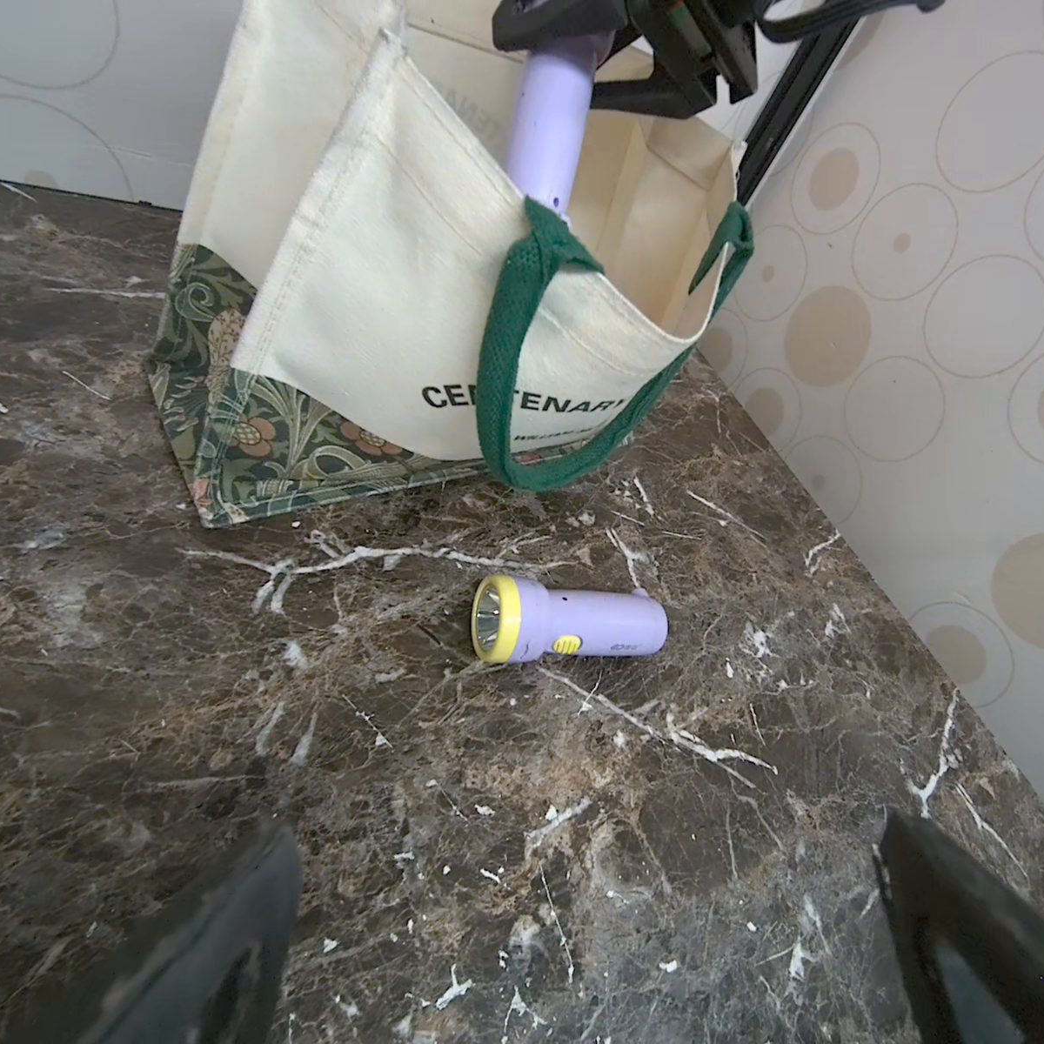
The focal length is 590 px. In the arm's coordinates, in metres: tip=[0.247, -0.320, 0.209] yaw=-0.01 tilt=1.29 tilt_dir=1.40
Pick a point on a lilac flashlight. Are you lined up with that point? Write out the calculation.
Lilac flashlight: at (529, 621)
Going straight down, the gripper lands at: (343, 1018)
Error right in the image ≈ 0.044 m
Error up in the image ≈ 0.154 m
Image right, in the arm's axes = (cos(yaw), sin(yaw)) = (cos(-0.01), sin(-0.01)) = (1.000, -0.010)
Image up, in the arm's axes = (-sin(yaw), cos(yaw)) = (0.010, 1.000)
Move = error right × image right + error up × image up = 0.044 × (1.000, -0.010) + 0.154 × (0.010, 1.000) = (0.046, 0.154) m
Target = tip + move = (0.247, -0.320) + (0.046, 0.154) = (0.293, -0.166) m
Length of the move = √(0.046² + 0.154²) = 0.161 m
Lined up (within 0.02 m)? 0.161 ≥ 0.02, so no
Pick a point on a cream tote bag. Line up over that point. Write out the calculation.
Cream tote bag: at (401, 335)
Going straight down, the gripper lands at: (343, 1018)
Error right in the image ≈ -0.060 m (as if seen from straight overhead; perspective puts the point's pixel right of the landing spot)
Error up in the image ≈ 0.201 m
Image right, in the arm's axes = (cos(yaw), sin(yaw)) = (cos(-0.01), sin(-0.01)) = (1.000, -0.010)
Image up, in the arm's axes = (-sin(yaw), cos(yaw)) = (0.010, 1.000)
Move = error right × image right + error up × image up = -0.060 × (1.000, -0.010) + 0.201 × (0.010, 1.000) = (-0.058, 0.202) m
Target = tip + move = (0.247, -0.320) + (-0.058, 0.202) = (0.189, -0.118) m
Length of the move = √((-0.058)² + 0.202²) = 0.210 m
Lined up already (within 0.02 m)? 0.210 ≥ 0.02, so no
